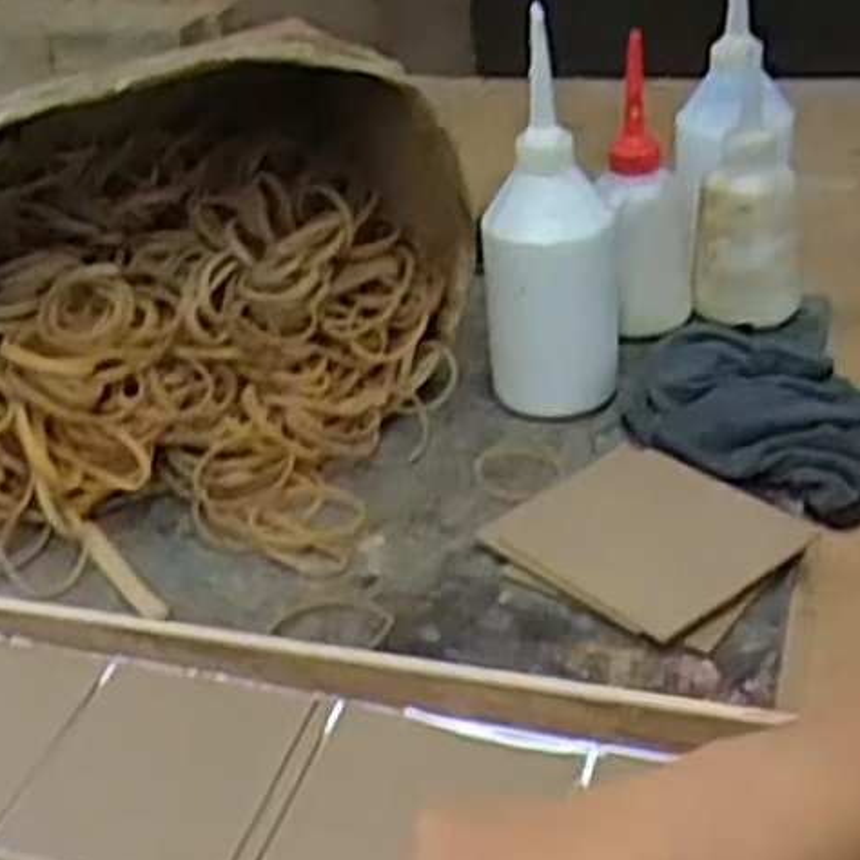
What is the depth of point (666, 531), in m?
0.622
